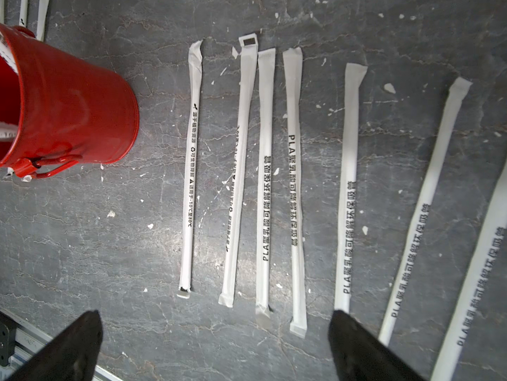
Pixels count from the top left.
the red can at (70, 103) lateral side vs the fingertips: left
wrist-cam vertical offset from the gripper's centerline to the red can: 62 mm up
